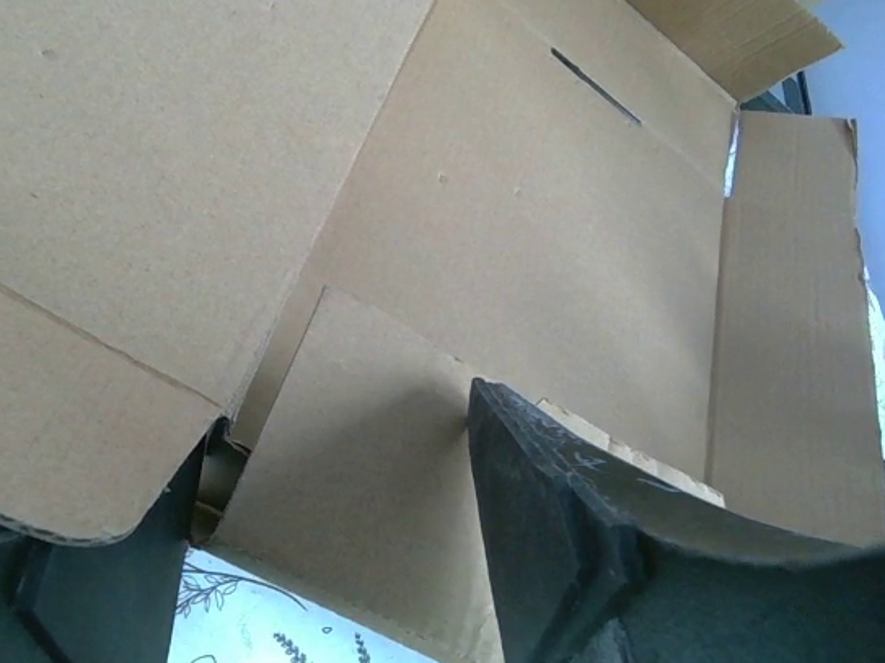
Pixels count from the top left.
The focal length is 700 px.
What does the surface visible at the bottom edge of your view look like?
It is a pale, whitish-blue surface printed with dark line drawings of plants.
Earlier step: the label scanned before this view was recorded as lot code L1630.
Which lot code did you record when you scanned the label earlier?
The lot code I recorded was L1630.
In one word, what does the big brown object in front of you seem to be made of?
Cardboard
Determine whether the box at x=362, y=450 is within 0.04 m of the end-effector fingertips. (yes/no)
Yes.
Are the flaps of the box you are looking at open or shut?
The flaps are open.
